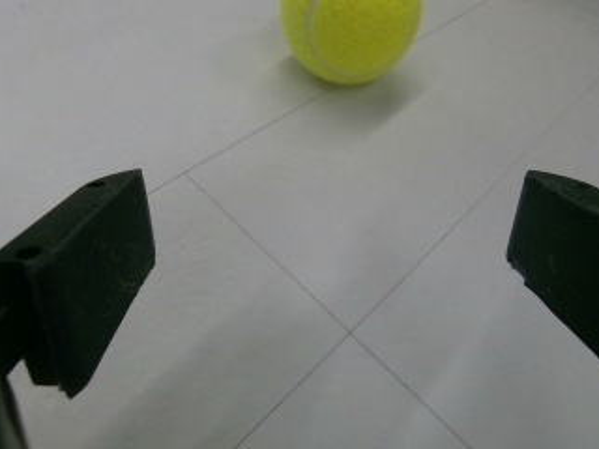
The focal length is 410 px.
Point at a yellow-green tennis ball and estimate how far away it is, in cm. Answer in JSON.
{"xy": [350, 36], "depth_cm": 17.1}
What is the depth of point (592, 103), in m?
0.224
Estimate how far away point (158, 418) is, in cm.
11.2
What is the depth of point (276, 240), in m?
0.151
